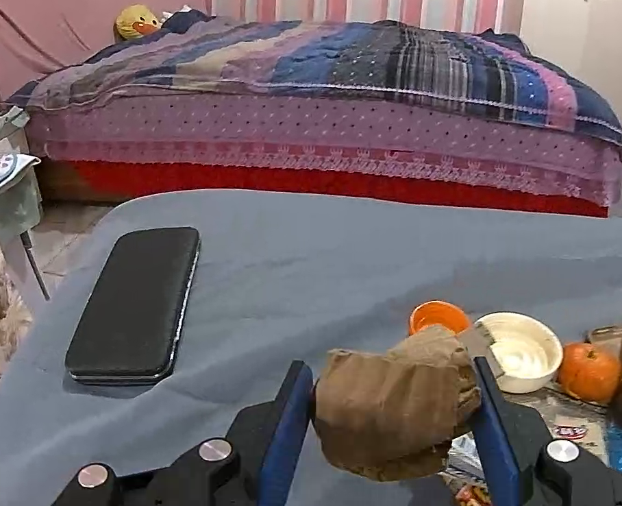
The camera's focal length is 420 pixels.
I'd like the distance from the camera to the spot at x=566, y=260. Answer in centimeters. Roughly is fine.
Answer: 30
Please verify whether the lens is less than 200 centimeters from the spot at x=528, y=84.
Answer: yes
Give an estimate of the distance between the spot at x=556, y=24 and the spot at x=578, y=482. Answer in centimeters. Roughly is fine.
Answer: 257
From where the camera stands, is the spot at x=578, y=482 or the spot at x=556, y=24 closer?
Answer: spot at x=578, y=482
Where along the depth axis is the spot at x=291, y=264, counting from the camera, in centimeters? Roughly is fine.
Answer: 33
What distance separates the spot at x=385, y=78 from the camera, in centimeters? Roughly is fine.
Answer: 104
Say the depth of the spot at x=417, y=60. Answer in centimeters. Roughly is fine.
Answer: 106
